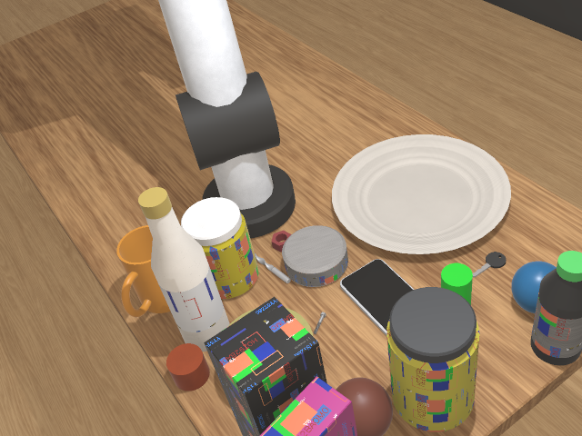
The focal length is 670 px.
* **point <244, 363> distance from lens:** 55.0 cm.
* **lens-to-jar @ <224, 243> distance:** 80.4 cm.
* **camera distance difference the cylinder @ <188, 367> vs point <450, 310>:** 13.1 cm.
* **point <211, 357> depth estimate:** 58.1 cm.
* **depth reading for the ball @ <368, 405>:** 66.2 cm.
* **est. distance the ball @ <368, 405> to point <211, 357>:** 18.0 cm.
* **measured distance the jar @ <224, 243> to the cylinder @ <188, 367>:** 15.0 cm.
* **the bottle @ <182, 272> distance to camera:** 72.1 cm.
